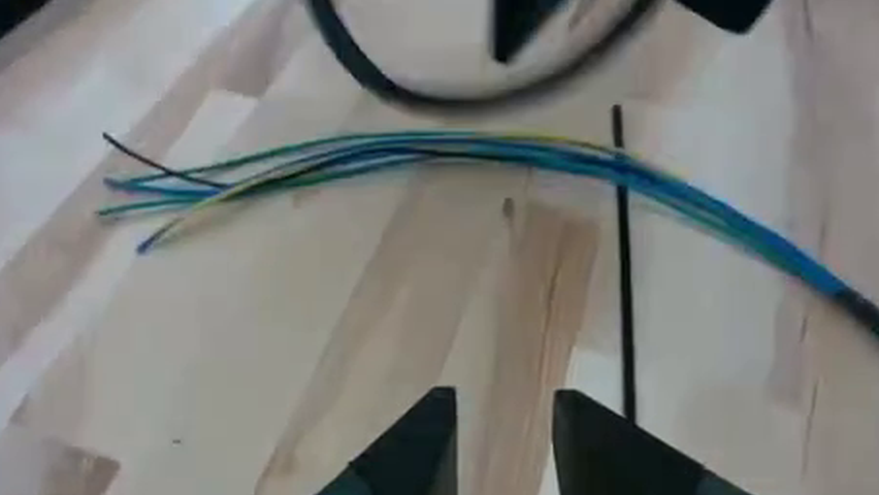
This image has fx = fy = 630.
fingertips to the ziptie at [625, 270] along approach axis ... 18.0 cm.
the ziptie at [625, 270] side relative to gripper (left/right) ... Right.
